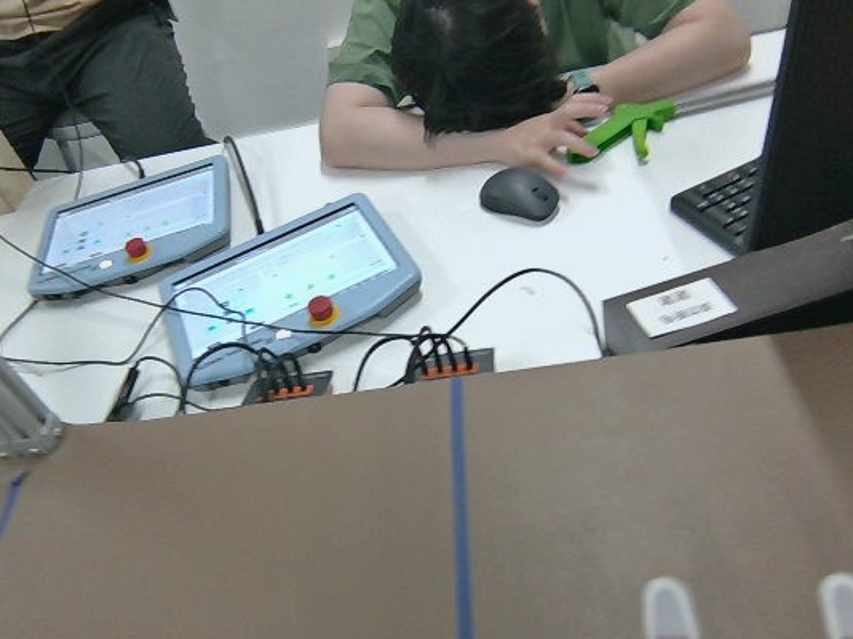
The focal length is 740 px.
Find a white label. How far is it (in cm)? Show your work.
Position in the image: (682, 307)
Edge pixels: (637, 322), (722, 294)
Span in pixels = sqrt((722 - 637)^2 + (322 - 294)^2) = 89 px
True span ≈ 8.0 cm
Depth = focal length * true span / span in pixels = 740 * 8.0 / 89 = 66.5 cm
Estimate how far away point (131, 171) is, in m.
1.23
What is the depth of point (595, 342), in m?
0.75
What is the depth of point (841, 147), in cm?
54.6
